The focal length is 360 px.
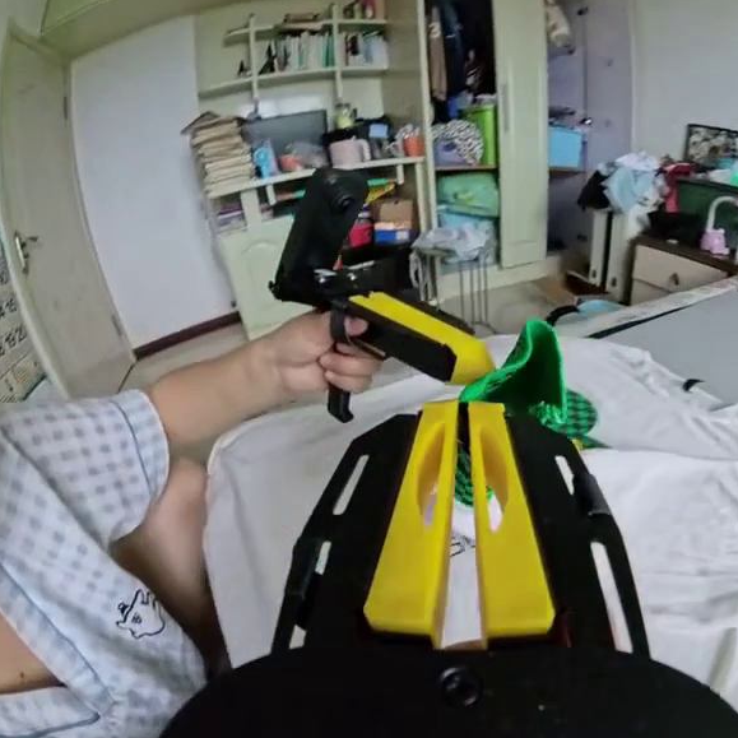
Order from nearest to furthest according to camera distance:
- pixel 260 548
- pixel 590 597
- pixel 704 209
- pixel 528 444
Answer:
pixel 590 597, pixel 528 444, pixel 260 548, pixel 704 209

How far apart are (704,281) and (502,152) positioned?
1515 millimetres

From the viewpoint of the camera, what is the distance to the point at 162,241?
7.700 ft

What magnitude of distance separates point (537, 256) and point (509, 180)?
667mm

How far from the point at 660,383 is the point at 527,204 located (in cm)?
226.1

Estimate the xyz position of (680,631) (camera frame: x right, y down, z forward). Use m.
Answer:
(0.253, 0.226, 0.170)

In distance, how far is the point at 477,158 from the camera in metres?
2.094

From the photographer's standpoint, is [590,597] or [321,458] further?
[321,458]

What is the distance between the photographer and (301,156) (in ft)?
6.737

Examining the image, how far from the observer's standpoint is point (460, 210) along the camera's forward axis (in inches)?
89.58

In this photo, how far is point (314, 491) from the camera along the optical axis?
1.418 feet

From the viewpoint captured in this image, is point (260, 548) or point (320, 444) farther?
point (320, 444)

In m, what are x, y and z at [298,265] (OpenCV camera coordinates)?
(-0.052, -0.074, 0.258)

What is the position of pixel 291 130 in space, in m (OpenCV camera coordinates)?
(-0.590, -1.548, 2.121)

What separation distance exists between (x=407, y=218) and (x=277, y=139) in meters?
1.020

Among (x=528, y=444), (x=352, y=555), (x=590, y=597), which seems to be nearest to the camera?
(x=590, y=597)

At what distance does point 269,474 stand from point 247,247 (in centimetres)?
187.3

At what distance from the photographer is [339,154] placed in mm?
2021

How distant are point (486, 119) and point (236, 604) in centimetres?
266.6

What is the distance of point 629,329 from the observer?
0.672 meters

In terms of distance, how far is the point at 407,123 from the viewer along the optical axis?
2.066 meters

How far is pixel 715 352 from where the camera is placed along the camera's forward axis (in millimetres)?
528

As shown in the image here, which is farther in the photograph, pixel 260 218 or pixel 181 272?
pixel 181 272
